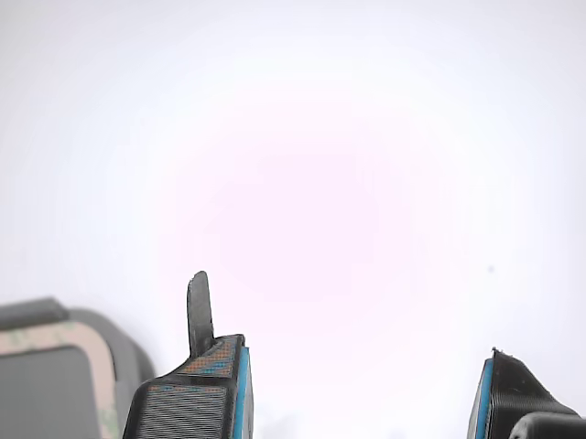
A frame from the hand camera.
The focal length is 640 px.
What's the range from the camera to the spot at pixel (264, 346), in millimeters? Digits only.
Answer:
346
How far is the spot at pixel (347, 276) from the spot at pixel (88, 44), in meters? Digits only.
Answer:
0.257
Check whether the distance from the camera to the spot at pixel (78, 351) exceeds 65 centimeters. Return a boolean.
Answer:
False
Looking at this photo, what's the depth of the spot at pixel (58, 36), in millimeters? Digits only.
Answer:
430
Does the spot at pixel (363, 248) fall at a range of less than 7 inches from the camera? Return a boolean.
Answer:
False
